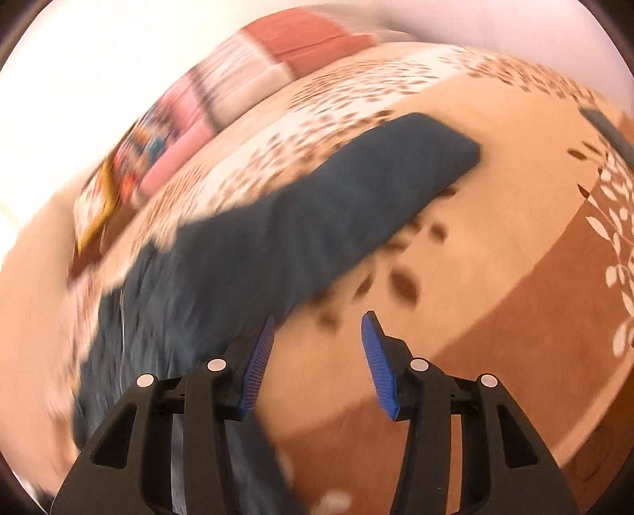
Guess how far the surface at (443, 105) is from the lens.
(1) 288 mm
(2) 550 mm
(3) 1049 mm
(1)
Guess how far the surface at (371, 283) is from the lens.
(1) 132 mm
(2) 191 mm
(2)
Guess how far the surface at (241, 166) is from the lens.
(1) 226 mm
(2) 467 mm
(2)
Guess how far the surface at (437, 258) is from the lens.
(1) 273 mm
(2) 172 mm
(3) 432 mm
(2)
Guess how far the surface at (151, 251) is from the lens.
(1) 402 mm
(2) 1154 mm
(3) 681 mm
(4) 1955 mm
(1)
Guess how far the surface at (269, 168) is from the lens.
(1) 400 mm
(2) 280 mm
(1)
